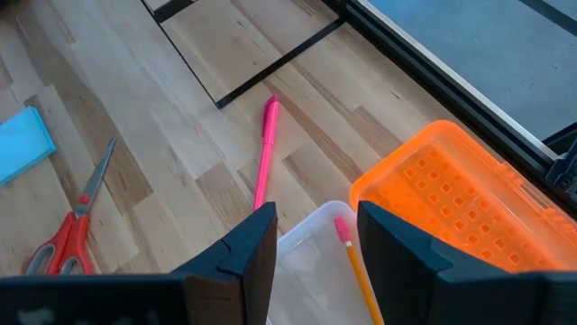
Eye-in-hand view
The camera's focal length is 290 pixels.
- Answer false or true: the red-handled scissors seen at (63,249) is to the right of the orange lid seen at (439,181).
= false
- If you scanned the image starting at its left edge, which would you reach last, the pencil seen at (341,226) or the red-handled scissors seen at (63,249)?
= the pencil
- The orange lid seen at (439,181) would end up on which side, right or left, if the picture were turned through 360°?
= right
